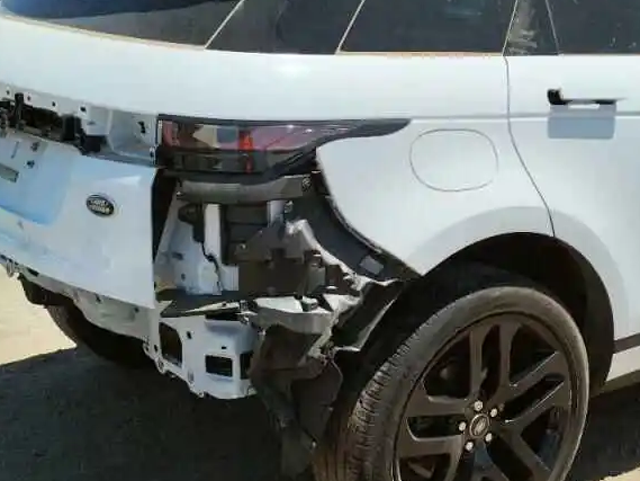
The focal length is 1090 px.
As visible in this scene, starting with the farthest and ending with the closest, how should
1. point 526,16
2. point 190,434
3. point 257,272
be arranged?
point 190,434, point 526,16, point 257,272

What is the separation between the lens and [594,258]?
318 centimetres

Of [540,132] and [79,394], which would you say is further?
[79,394]

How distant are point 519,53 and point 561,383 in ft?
3.24

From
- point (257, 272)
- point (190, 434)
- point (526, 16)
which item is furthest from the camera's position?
point (190, 434)

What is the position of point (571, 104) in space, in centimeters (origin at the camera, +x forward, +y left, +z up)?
(306, -72, 39)

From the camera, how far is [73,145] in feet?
9.58

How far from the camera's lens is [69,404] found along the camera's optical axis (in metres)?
4.35

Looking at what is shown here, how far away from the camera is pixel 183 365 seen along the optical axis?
9.22 ft

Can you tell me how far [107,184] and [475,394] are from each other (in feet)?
3.77

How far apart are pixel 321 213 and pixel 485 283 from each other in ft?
1.88

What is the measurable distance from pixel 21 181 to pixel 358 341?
1.06 meters

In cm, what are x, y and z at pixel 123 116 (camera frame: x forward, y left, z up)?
(276, 47, 30)

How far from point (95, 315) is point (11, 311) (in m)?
2.43

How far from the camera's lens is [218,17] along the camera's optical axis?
2.83m

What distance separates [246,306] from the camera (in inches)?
105

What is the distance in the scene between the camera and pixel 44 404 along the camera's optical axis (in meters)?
4.36

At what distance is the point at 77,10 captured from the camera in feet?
10.6

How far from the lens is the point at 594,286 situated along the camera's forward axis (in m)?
3.25

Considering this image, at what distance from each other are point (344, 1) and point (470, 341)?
3.18ft

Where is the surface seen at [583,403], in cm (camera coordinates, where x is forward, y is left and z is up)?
(328, -81, -50)

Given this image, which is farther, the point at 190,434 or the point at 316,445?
the point at 190,434

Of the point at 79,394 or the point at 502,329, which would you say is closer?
the point at 502,329
